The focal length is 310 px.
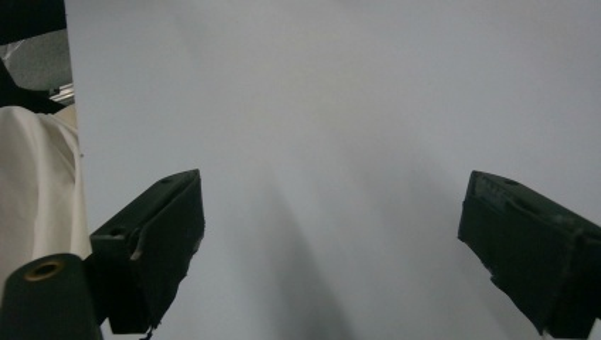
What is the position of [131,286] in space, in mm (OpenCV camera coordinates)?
(-35, 24, 63)

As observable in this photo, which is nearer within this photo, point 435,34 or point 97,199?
point 97,199

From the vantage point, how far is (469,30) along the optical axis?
0.24m

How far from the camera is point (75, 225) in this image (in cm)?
21.8

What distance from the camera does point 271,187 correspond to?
185mm

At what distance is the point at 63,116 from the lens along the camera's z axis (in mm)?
321

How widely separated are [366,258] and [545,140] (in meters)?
0.13

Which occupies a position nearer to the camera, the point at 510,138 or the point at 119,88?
the point at 510,138

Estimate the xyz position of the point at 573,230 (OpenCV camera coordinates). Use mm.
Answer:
(54, 12, 61)

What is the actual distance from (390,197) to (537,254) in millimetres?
106

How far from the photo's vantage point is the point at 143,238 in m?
0.06

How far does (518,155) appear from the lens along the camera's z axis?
7.10 inches

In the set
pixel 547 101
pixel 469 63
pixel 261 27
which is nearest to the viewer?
pixel 547 101

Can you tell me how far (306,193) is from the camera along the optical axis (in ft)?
0.59

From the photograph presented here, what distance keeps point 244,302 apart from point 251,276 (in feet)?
0.04

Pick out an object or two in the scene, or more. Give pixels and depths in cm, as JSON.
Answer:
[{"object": "pale cloth", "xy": [34, 184], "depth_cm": 23.6}]

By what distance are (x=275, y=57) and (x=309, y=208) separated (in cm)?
13.5

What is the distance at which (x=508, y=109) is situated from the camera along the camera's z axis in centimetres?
19.8
